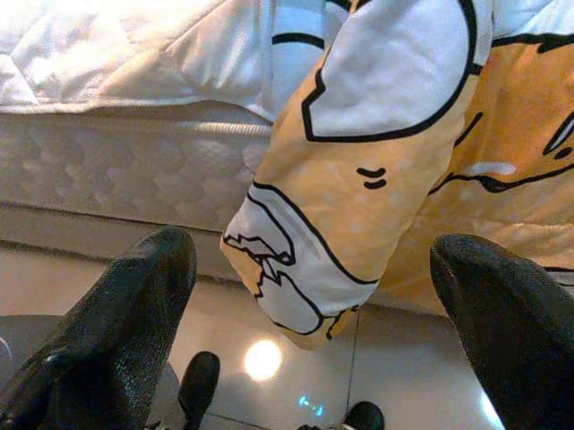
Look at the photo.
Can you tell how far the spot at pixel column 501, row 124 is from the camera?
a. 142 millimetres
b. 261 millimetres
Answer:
b
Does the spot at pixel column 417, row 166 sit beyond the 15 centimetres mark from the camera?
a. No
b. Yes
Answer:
b
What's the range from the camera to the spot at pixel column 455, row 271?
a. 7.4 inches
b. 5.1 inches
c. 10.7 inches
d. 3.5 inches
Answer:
d
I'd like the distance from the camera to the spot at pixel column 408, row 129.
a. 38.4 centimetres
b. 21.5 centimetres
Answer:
b
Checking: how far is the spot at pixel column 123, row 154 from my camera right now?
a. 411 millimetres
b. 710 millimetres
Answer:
a
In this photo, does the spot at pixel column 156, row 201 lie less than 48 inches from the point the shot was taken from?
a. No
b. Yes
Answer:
b
